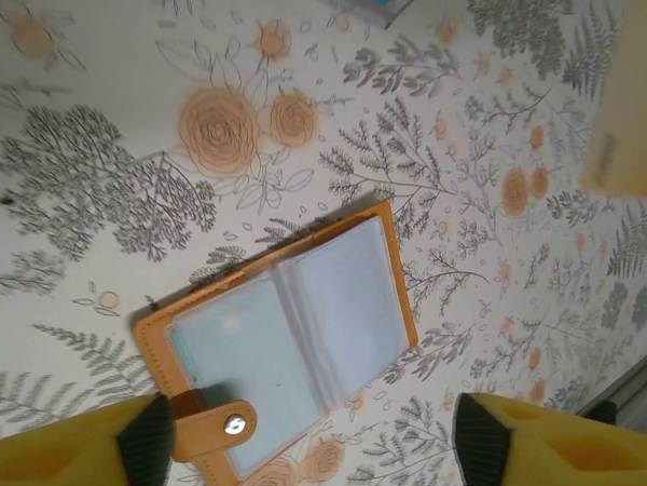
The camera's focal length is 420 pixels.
Must the jaws be moved left so they line up with the card holder @ (288, 335)?
yes
Determine if the end effector, advanced 28 cm along its pointing direction, would still be short of the card holder @ (288, 335).
no
